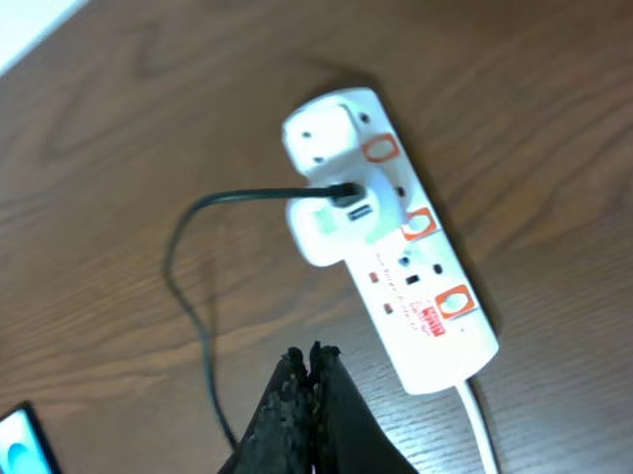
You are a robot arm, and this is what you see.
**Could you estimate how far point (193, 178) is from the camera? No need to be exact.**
approximately 36 centimeters

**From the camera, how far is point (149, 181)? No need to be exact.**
approximately 37 centimeters

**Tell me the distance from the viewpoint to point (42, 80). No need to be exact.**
approximately 41 centimeters

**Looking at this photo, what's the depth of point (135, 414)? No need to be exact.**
approximately 39 centimeters

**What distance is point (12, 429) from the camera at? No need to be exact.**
approximately 43 centimeters

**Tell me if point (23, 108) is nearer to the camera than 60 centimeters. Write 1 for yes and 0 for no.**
1

